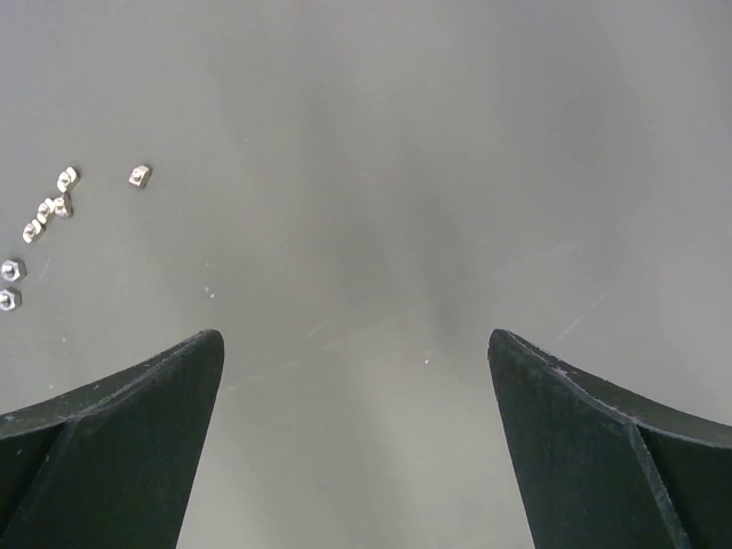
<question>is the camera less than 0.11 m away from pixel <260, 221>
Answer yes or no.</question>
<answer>No</answer>
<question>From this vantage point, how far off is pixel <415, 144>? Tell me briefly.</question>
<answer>Approximately 0.243 m.</answer>
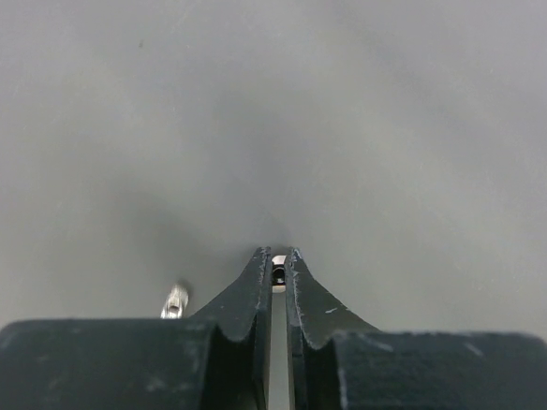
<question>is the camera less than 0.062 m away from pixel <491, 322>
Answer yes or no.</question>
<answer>No</answer>
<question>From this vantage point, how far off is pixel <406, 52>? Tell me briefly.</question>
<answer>Approximately 0.158 m.</answer>
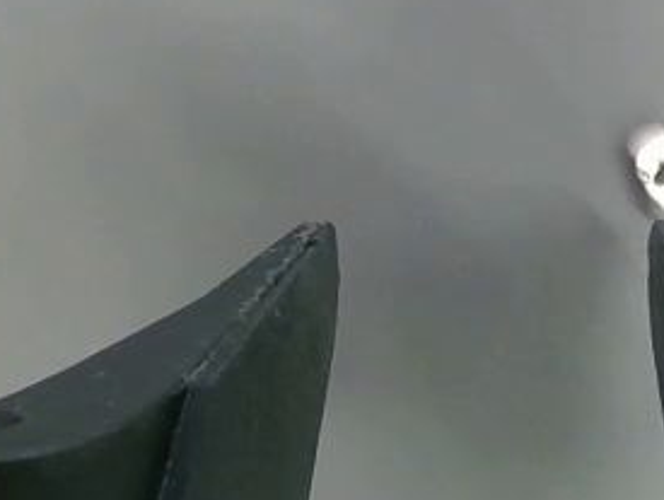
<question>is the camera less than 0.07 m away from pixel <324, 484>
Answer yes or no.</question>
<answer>No</answer>
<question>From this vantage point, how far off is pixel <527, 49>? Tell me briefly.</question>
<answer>Approximately 0.155 m.</answer>
